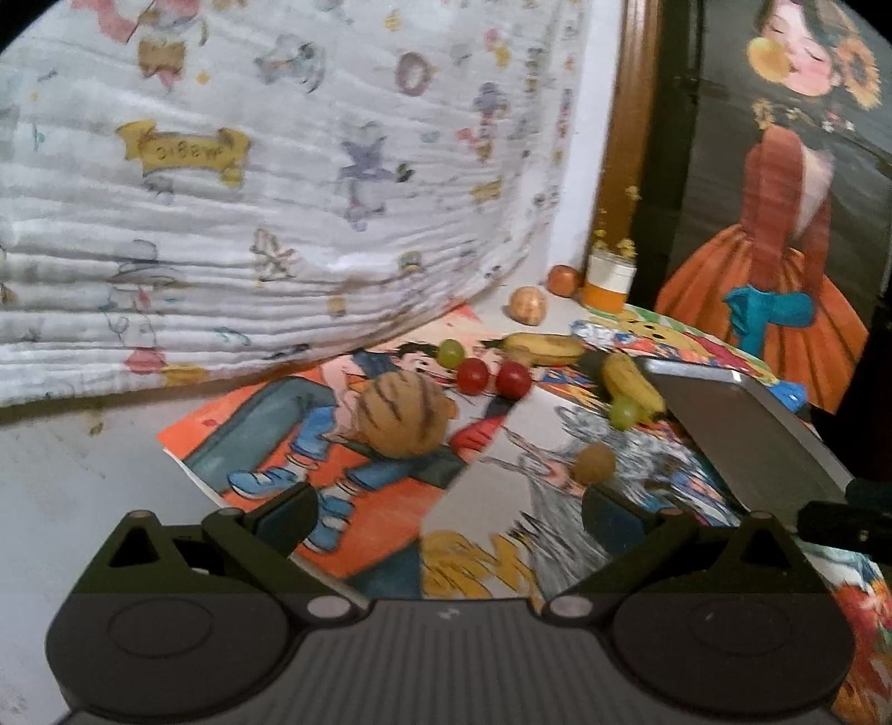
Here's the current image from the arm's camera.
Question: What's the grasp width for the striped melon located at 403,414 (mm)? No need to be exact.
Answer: 53 mm.

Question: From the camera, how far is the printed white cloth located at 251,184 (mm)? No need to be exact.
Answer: 179 mm.

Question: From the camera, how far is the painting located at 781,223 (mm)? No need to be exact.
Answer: 681 mm.

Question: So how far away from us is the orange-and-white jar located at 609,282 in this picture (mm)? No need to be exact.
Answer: 659 mm.

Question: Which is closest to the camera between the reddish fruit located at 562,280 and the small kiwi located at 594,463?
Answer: The small kiwi.

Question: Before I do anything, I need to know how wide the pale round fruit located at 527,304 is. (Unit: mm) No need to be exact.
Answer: 55 mm.

